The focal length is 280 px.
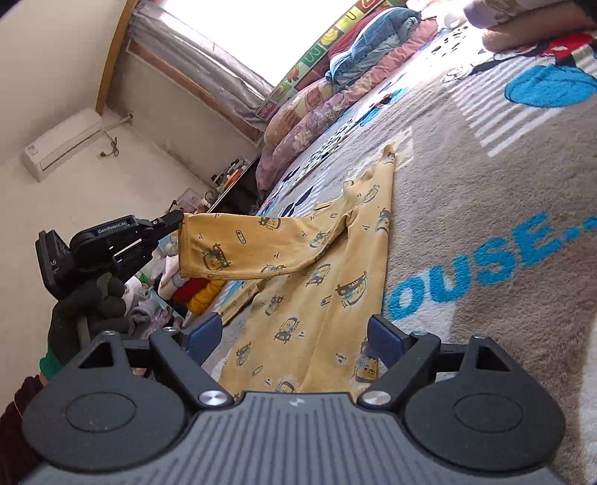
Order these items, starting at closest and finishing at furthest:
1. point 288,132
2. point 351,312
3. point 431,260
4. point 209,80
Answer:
point 431,260, point 351,312, point 288,132, point 209,80

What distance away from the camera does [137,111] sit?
2.121 meters

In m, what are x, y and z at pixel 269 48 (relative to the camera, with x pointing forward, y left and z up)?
(1.493, 0.172, 1.356)

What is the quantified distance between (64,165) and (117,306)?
240.9cm

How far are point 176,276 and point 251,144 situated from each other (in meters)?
1.693

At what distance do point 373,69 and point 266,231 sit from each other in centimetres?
110.2

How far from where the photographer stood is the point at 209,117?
6.589 feet

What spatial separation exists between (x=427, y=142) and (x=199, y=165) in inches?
95.99

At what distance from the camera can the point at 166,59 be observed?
1600 millimetres

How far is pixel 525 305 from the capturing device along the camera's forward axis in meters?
0.090

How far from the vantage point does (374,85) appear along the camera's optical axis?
3.389 feet

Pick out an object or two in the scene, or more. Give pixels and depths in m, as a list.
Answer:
- bedspread (485,194): 0.151 m

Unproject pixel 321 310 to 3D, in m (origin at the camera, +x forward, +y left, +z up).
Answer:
(0.228, -0.022, -0.050)

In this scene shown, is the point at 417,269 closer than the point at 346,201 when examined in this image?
Yes

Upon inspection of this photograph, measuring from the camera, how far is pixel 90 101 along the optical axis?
6.104 ft

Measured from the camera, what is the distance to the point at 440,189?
0.203 meters

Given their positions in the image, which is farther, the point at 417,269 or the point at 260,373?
the point at 260,373

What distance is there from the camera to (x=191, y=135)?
2.186 m
